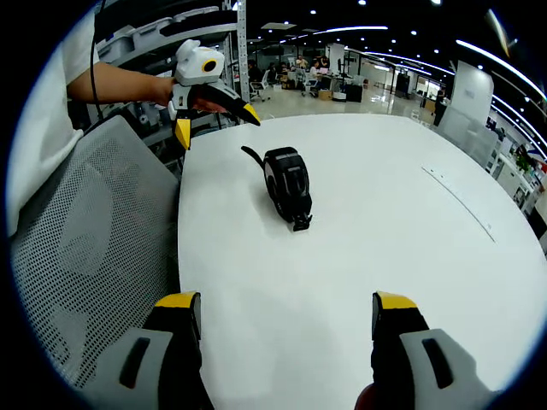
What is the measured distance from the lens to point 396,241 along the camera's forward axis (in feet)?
0.74

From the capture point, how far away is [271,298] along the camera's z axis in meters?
0.18

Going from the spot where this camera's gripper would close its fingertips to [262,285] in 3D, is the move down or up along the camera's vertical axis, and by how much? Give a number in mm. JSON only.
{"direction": "down", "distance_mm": 24}

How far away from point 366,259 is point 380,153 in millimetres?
334

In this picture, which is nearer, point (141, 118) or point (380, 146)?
point (380, 146)

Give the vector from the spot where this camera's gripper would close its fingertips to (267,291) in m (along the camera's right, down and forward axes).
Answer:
(-0.019, 0.029, 0.063)

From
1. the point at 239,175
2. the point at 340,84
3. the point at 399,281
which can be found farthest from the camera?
the point at 340,84

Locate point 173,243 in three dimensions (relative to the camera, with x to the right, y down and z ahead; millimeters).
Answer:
(-177, 55, 256)

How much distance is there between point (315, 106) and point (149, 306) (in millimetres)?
4131

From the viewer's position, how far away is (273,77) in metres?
4.56

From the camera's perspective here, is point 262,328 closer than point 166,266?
Yes

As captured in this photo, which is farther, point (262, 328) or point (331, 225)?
point (331, 225)

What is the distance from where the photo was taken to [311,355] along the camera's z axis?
13.5 cm

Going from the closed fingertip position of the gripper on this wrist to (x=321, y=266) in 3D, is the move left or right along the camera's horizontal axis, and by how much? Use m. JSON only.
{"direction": "right", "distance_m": 0.045}

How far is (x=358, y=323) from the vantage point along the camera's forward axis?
0.15m

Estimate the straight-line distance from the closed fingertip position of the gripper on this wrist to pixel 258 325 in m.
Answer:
0.07

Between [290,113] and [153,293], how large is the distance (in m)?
3.42

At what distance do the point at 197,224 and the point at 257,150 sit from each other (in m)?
0.24

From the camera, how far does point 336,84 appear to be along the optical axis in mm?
3649

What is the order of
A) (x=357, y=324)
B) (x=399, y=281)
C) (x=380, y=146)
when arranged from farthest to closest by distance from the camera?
(x=380, y=146) > (x=399, y=281) > (x=357, y=324)

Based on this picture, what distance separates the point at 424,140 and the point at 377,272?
2.287 feet

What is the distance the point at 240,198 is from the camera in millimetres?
297

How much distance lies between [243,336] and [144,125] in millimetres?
1301

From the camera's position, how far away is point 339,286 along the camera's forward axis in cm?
18.9

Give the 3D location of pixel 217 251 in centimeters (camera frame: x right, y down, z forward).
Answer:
(-8.4, 5.5, 22.6)

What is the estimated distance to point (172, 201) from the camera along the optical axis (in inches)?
12.02

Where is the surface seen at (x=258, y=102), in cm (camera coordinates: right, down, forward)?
(-54.0, -255.1, 376.4)
